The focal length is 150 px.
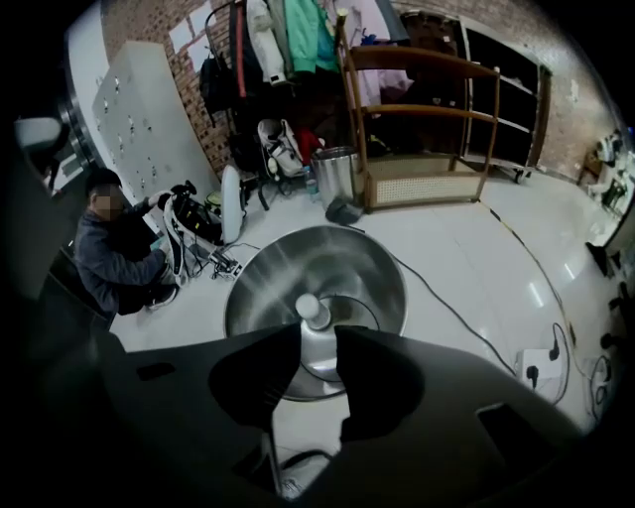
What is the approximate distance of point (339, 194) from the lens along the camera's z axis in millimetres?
684

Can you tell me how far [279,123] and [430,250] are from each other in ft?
3.371

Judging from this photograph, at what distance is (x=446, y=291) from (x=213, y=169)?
6.208 ft

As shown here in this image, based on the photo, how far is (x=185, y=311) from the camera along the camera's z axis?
1.806 ft

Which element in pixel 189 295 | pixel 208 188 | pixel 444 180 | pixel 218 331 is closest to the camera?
pixel 218 331

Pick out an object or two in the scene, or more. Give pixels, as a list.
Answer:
- bin (367, 279)
- cup (316, 350)

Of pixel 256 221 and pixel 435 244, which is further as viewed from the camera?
pixel 256 221

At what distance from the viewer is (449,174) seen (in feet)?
1.623

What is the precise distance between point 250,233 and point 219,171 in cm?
98.6

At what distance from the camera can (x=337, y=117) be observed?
2.643ft

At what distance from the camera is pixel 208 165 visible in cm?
114.3

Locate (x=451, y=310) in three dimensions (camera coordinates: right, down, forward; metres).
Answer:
(0.372, 0.167, 0.321)

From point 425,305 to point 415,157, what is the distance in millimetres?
799

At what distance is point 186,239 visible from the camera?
651 millimetres

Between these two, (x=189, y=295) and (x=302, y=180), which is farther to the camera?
(x=302, y=180)

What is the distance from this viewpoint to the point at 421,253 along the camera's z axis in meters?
0.470

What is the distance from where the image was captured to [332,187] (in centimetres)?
66.1

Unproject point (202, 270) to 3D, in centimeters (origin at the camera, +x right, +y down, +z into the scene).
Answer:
(-65.0, 11.0, 71.1)
